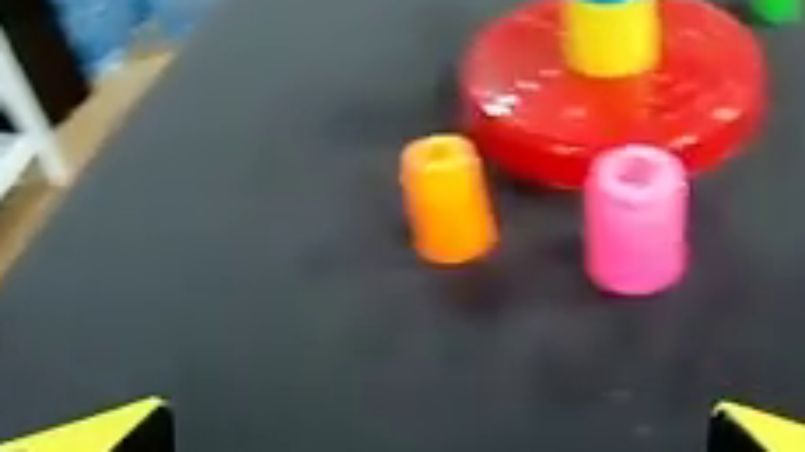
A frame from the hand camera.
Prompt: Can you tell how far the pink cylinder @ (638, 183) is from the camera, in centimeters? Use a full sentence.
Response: The distance from the camera to the pink cylinder @ (638, 183) is 29.9 cm.

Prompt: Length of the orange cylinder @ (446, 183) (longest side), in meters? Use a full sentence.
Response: Tip to tip, the orange cylinder @ (446, 183) measures about 0.059 m.

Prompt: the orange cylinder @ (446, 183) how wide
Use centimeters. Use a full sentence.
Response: The breadth of the orange cylinder @ (446, 183) is about 3.8 cm.

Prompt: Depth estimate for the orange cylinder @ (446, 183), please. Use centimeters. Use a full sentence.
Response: From the lens, the orange cylinder @ (446, 183) is about 32.1 cm away.

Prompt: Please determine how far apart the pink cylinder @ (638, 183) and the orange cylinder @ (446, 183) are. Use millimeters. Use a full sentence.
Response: Measured point to point, the pink cylinder @ (638, 183) and the orange cylinder @ (446, 183) are 83 mm apart.

